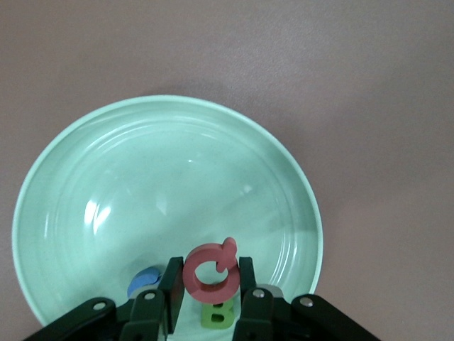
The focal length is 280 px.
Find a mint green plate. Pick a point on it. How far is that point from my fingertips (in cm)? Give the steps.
Where the fingertips would meet: pixel (210, 271), depth ≈ 16.4 cm
Mint green plate: pixel (152, 177), depth ≈ 19.0 cm
Forward = object depth - fingertip depth = 19.0 - 16.4 = 2.6 cm
Right of the fingertips ≈ -4.2 cm
Down from the fingertips ≈ -5.5 cm
Total distance = √(forward² + right² + down²) = √(2.6² + (-4.2)² + (-5.5)²) = 7.4 cm
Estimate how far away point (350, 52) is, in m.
0.18
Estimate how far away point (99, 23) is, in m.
0.17
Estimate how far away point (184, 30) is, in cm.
17.7
